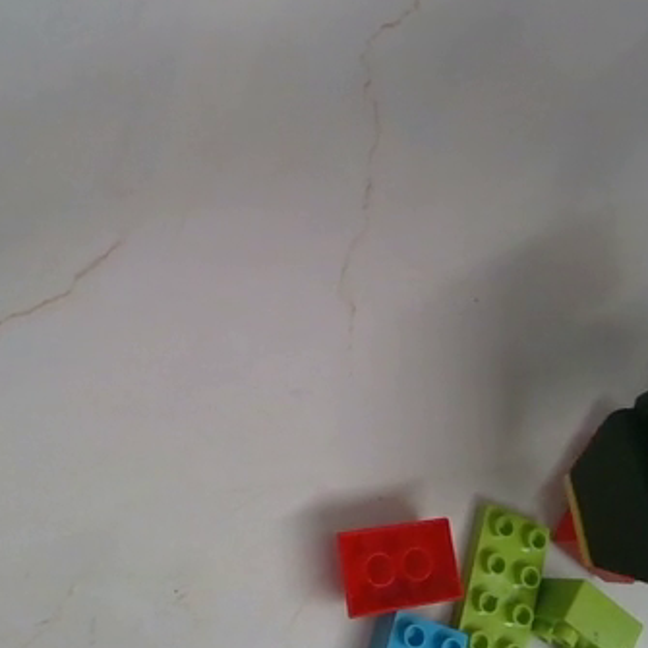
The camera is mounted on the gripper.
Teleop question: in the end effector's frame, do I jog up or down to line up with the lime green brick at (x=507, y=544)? The gripper should go down.
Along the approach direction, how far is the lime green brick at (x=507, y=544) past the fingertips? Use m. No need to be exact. 0.18 meters along the approach axis.
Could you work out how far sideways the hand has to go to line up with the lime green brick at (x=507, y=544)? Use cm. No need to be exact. About 9 centimeters to the right.
